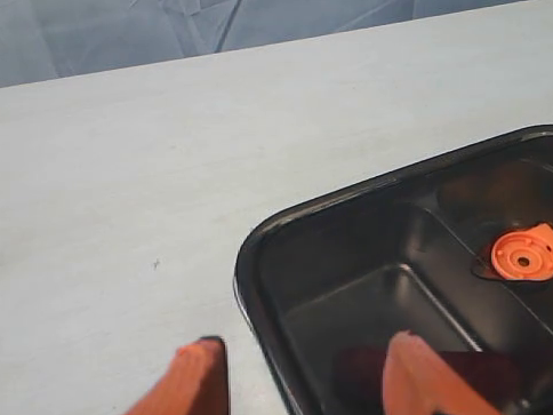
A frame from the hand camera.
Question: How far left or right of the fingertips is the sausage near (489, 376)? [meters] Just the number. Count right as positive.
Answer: 0.090

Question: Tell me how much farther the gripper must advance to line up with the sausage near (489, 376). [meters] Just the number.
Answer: 0.133

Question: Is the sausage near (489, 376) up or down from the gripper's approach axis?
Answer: down

